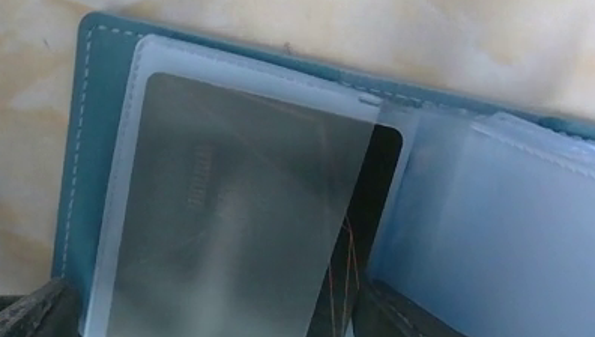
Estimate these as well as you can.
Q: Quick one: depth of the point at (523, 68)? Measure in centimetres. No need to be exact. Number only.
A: 14
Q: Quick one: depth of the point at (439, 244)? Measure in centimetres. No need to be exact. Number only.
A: 14
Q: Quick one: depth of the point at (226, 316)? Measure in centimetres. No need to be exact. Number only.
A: 15
